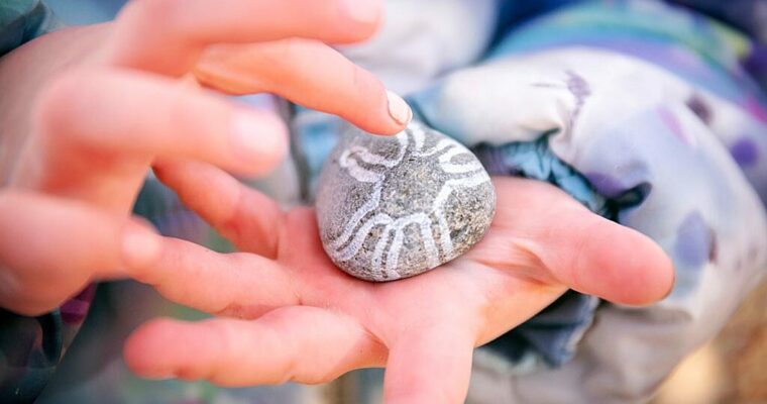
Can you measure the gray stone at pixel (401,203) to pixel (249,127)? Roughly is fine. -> Between the gray stone at pixel (401,203) and pixel (249,127), the distance is 90 mm.
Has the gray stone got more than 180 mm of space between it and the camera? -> Yes.
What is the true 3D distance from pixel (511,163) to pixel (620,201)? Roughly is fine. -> As the crow flies, pixel (511,163) to pixel (620,201) is 32 mm.
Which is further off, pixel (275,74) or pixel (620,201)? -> For pixel (275,74) versus pixel (620,201), the deeper object is pixel (620,201).
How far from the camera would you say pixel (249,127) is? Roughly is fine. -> From the viewpoint of this photo, pixel (249,127) is 169 mm away.
